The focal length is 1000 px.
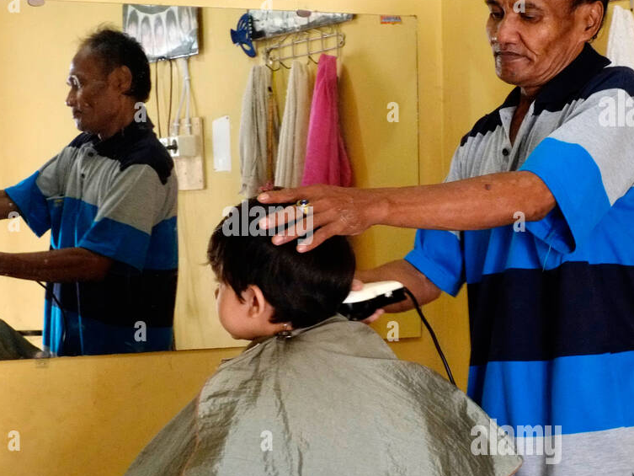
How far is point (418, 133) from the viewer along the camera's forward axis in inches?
111

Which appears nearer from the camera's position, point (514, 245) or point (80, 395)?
point (514, 245)

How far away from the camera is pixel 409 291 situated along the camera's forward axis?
1753 mm

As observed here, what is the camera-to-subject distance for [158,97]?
8.13 ft

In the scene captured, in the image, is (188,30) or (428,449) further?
(188,30)

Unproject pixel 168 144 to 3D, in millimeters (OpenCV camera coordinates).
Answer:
(-369, -233, 2493)

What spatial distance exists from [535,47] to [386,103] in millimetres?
1168

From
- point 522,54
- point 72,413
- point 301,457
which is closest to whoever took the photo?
point 301,457

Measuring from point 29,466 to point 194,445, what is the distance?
3.49ft

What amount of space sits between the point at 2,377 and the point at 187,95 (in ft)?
2.70

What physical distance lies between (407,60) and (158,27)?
0.71m

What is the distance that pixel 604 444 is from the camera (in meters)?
1.47

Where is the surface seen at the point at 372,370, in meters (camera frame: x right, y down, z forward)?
(0.08, 0.19, 1.48)

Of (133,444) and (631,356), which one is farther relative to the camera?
(133,444)

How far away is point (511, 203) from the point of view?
140cm

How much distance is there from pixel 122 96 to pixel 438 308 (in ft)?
3.49

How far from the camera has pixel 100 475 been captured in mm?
2419

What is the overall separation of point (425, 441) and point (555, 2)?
0.72m

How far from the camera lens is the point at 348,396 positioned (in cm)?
144

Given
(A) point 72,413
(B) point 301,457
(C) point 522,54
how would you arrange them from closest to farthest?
(B) point 301,457
(C) point 522,54
(A) point 72,413

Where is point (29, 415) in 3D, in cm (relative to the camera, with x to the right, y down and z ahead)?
(-69, 42, 236)

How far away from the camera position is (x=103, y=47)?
244 centimetres

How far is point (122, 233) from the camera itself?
2432 millimetres
